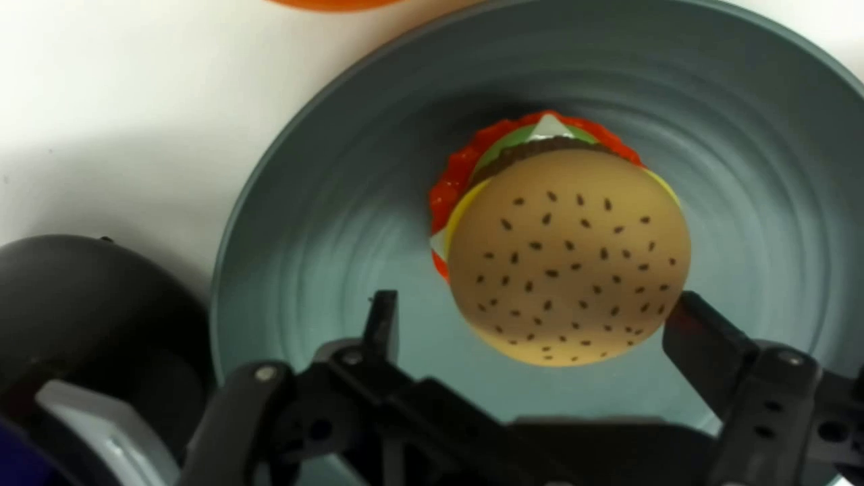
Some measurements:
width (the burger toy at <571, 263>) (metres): 0.06
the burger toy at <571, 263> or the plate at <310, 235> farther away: plate
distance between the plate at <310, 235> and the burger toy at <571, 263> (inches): 4
